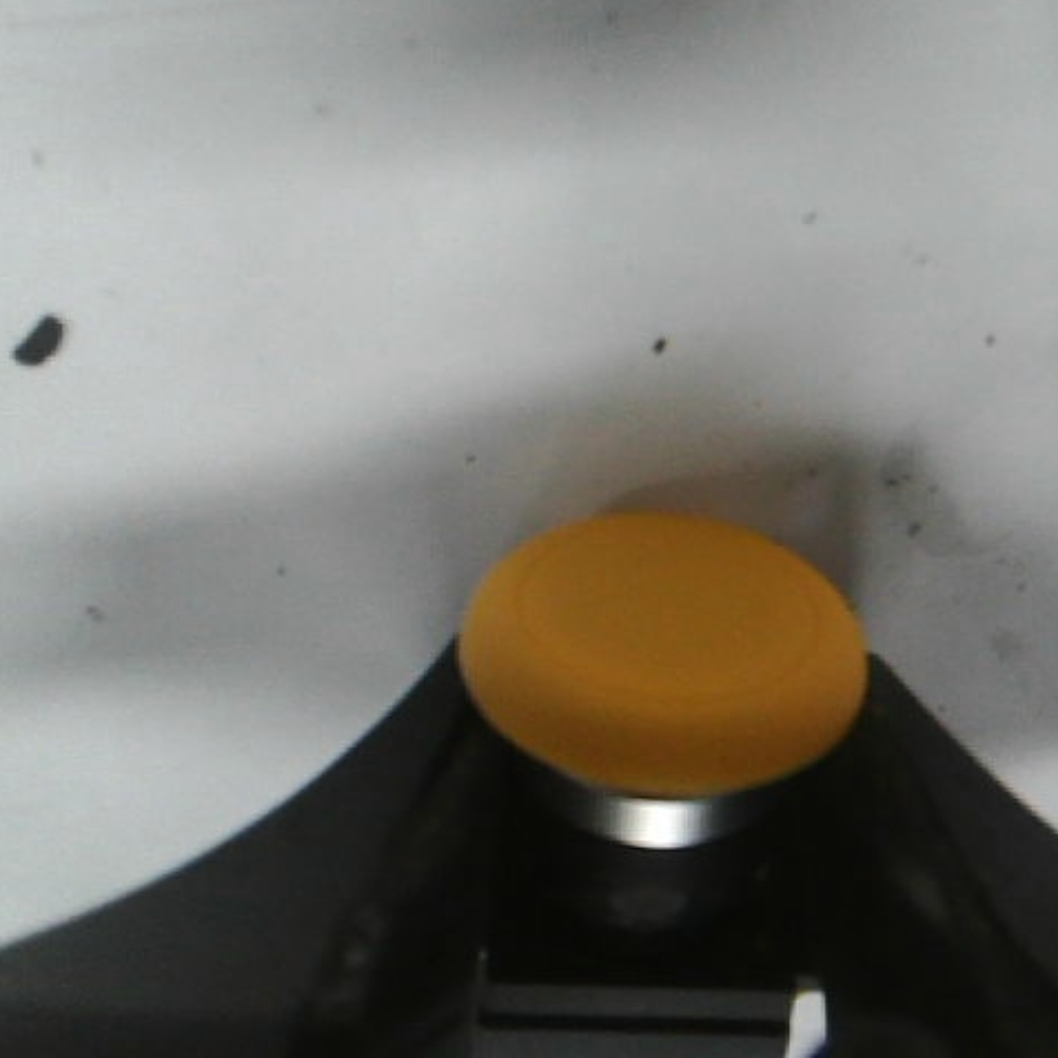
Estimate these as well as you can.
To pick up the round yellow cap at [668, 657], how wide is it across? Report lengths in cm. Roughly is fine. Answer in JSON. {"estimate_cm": 4}
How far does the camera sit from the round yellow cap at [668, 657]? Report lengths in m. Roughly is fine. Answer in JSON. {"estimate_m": 0.10}
